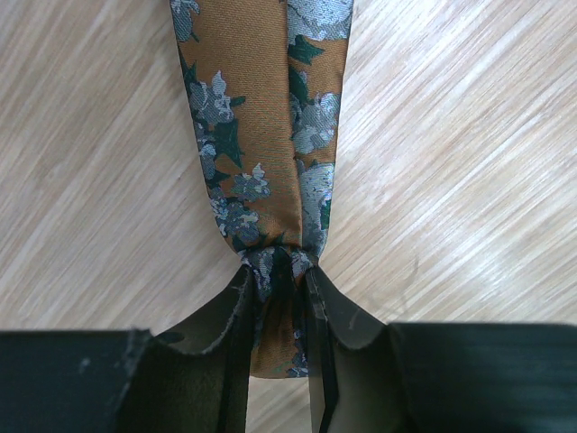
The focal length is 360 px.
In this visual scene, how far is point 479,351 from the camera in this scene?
33 mm

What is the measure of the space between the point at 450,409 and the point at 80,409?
0.101 ft

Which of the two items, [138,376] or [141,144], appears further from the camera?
[141,144]

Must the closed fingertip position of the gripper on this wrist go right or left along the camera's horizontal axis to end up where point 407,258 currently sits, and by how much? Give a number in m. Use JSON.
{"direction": "right", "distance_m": 0.057}

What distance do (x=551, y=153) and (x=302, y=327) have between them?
4.86 inches

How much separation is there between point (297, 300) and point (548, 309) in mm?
152

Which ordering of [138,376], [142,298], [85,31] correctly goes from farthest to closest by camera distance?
[142,298]
[85,31]
[138,376]

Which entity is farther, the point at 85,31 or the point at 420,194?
the point at 420,194

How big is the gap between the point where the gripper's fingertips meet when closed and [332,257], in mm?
23

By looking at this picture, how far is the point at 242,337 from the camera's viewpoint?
7.5 centimetres

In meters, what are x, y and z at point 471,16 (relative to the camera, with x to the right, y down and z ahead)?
(0.059, -0.066, 0.114)

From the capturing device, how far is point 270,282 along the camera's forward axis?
0.440ft

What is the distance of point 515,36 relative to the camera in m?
0.119

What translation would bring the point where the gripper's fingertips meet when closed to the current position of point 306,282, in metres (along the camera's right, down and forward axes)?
(0.009, 0.002, -0.036)

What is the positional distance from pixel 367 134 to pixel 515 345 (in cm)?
10.5

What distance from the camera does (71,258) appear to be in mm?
138

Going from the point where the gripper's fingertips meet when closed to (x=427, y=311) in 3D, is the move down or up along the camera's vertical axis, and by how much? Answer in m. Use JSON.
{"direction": "down", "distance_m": 0.030}

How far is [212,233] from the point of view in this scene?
14.2 cm

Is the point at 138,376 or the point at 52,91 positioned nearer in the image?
the point at 138,376

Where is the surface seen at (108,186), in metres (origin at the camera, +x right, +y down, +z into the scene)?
(-0.065, -0.012, 0.126)

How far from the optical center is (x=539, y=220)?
6.32 inches

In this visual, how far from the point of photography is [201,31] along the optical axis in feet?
0.337

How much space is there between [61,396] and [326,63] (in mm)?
107

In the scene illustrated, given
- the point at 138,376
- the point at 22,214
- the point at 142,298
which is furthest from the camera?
the point at 142,298

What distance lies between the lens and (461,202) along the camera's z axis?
15.0cm

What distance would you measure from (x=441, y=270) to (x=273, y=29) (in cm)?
12.8

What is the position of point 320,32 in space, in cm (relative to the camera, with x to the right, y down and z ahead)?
(0.9, -5.5, 10.5)
